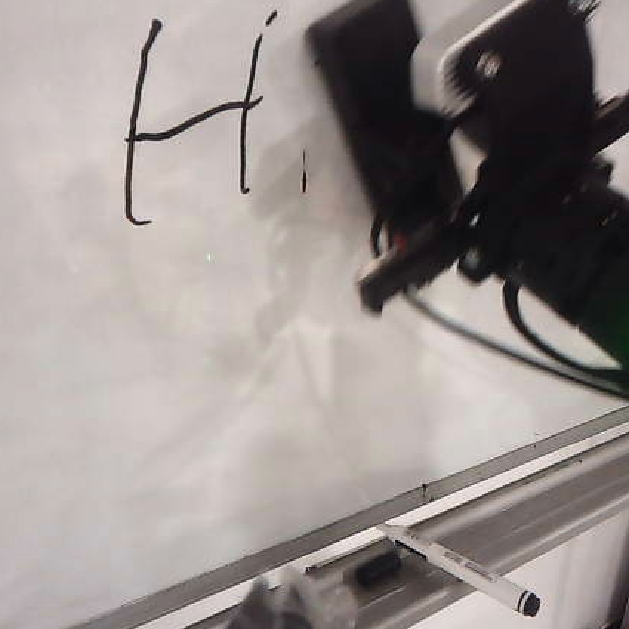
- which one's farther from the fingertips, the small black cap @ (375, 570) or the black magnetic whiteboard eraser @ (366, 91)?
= small black cap
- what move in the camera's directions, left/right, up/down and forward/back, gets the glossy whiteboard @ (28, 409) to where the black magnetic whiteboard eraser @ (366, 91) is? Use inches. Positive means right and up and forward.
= (6.5, 6.3, 0.5)
